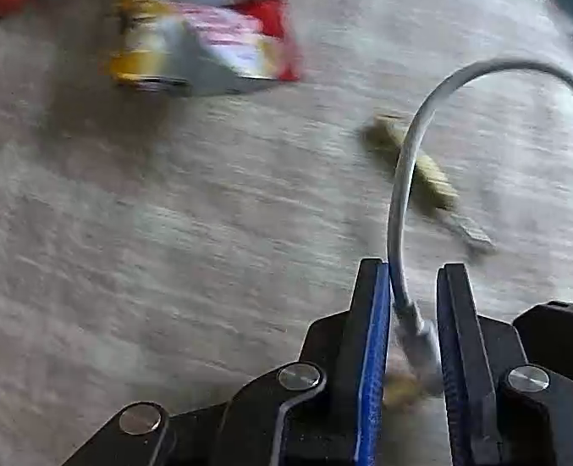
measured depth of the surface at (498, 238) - 17.1 centimeters
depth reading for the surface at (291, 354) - 15.4 centimeters
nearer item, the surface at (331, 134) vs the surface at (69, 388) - The surface at (69, 388)
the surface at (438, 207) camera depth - 17.1 centimeters
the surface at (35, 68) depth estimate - 16.1 centimeters
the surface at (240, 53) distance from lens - 15.5 centimeters
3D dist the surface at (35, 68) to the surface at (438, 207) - 14.8 centimeters
